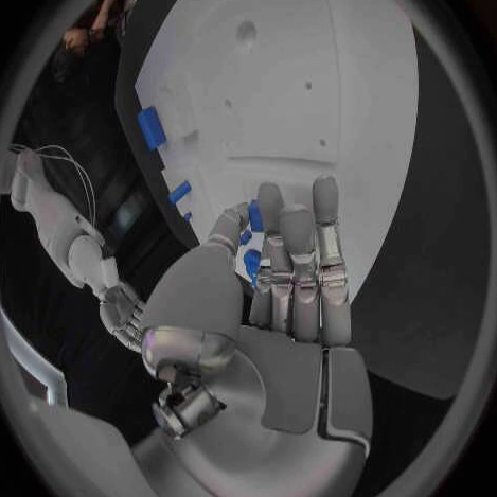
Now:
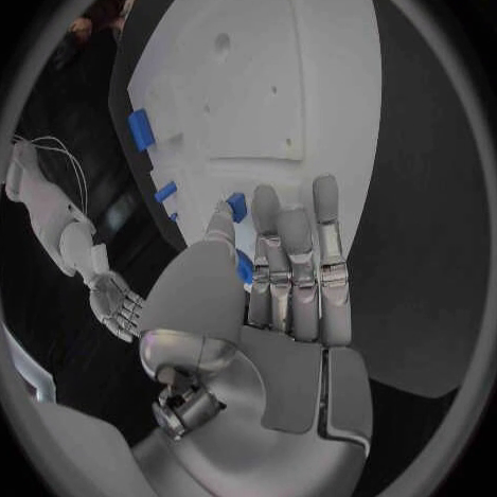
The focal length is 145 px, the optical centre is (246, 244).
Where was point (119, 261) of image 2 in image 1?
[130, 260]
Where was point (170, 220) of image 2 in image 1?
[183, 220]
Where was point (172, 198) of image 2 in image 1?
[185, 198]
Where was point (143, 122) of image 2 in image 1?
[153, 120]
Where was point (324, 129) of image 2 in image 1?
[359, 132]
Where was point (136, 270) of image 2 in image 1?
[147, 269]
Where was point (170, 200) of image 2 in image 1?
[183, 200]
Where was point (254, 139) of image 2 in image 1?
[283, 138]
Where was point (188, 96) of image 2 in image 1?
[204, 91]
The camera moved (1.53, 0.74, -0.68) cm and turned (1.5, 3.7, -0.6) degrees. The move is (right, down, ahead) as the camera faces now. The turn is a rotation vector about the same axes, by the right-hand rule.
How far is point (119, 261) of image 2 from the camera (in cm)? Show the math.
Match in image 1: (130, 260)
Lens distortion: too large to triangulate
Depth ~ 101.6 cm
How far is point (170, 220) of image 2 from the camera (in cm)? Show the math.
Match in image 1: (183, 220)
Lens distortion: too large to triangulate
Depth ~ 42.0 cm
